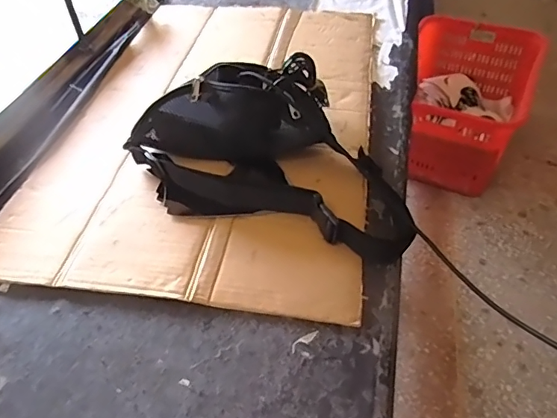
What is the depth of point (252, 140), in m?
0.571
